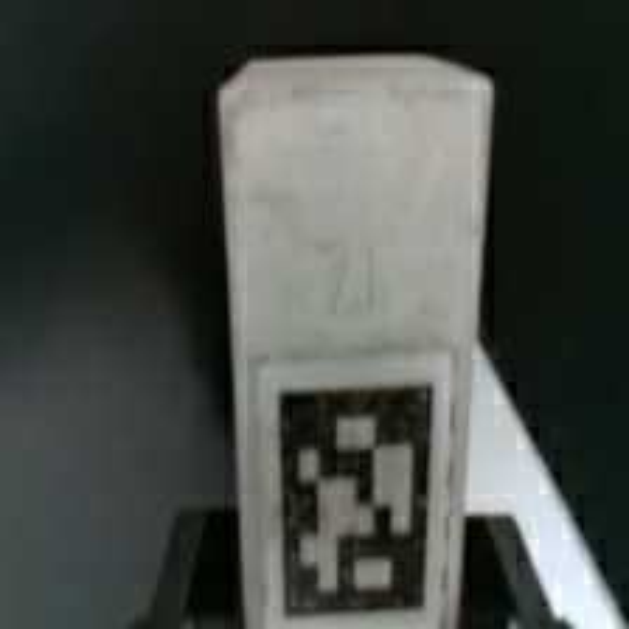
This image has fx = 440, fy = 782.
Prompt: When you look at this photo, can you tell me which of the two, the spot at <537, 509> or the spot at <82, 296>, is positioned farther away from the camera that took it?
Response: spot at <537, 509>

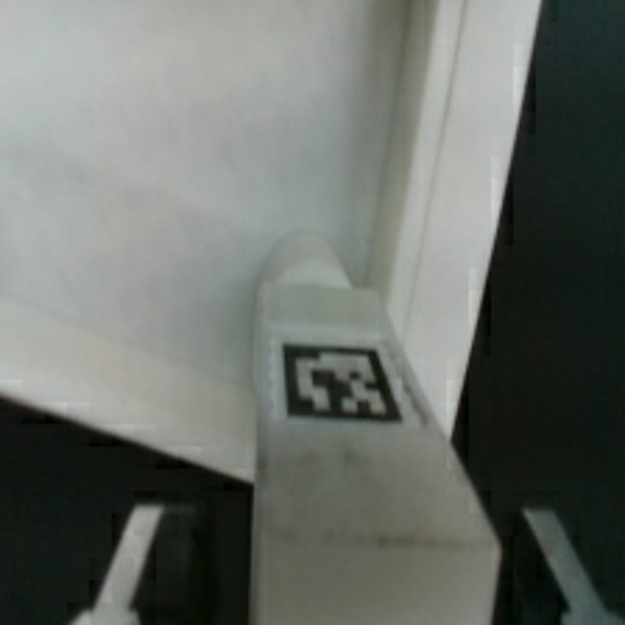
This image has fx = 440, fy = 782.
Prompt: When you look at this photo, can you tell me which of the two, the spot at <433, 191> or the spot at <523, 188>, is positioned farther away from the camera that took it?
Response: spot at <523, 188>

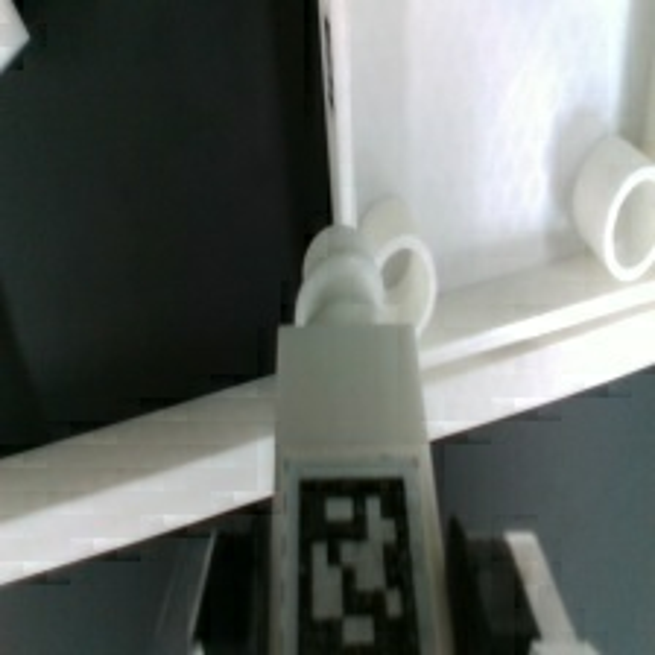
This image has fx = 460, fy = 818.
Prompt: When you look at this photo, can you tell me which of the two, the spot at <554, 217> or the spot at <244, 95>, is positioned farther away from the camera that took it?
Response: spot at <554, 217>

